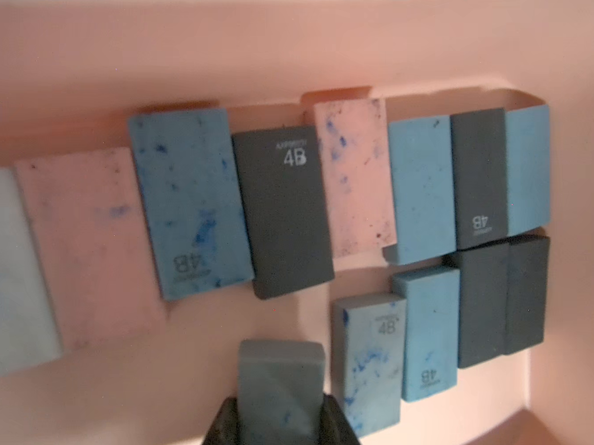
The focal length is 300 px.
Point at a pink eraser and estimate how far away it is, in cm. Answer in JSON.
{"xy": [79, 189], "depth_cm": 7.1}
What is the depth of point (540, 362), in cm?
14.0
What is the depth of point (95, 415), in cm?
8.6
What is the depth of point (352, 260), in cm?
10.5
